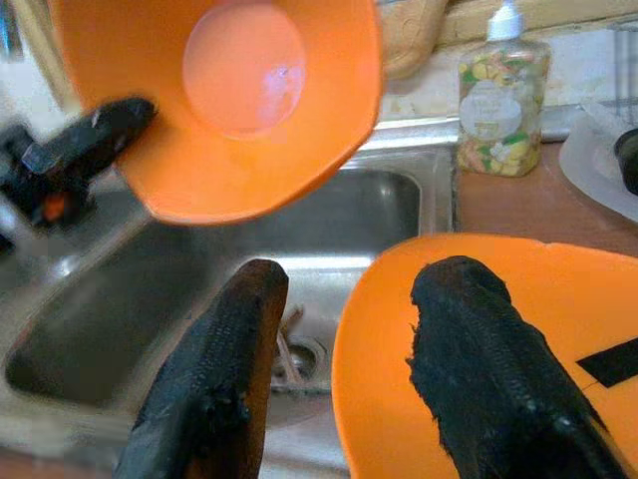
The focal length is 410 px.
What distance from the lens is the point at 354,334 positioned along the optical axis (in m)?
0.221

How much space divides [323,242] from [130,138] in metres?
0.329

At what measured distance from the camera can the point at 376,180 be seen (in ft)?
1.583

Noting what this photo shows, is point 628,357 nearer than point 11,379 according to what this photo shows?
Yes

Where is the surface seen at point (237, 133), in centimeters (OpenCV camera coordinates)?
(-6.1, -7.8, 30.1)

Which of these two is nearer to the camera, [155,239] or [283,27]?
[283,27]

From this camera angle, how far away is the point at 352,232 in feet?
1.760

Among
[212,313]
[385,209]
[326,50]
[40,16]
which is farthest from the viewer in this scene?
[40,16]

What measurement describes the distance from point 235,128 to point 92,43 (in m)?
0.106

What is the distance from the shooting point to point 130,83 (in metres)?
0.288

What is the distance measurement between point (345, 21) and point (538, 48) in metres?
0.225

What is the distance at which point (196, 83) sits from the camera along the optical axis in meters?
0.297

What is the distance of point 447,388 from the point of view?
0.077 meters

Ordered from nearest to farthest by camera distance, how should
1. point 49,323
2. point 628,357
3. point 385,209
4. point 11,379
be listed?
point 628,357
point 11,379
point 49,323
point 385,209

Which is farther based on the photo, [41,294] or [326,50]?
[41,294]

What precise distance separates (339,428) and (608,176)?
301mm

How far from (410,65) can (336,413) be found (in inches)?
17.10

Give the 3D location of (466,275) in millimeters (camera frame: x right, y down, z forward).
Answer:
(32, 9, 87)

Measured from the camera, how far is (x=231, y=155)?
0.297m

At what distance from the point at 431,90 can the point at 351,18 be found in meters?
0.315

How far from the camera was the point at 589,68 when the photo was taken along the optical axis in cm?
44.1

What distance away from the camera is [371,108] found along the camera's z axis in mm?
222

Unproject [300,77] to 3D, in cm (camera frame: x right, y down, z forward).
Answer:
(-1.3, -11.0, 27.6)
